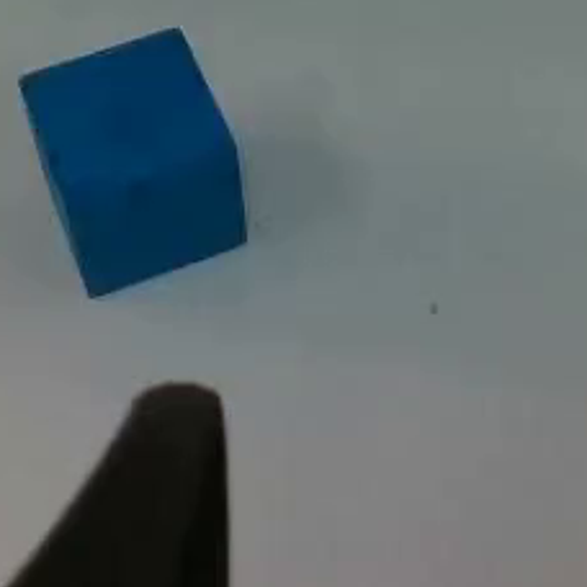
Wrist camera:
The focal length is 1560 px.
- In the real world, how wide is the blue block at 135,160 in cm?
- around 5.1 centimeters
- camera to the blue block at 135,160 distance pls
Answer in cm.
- around 42.2 centimeters
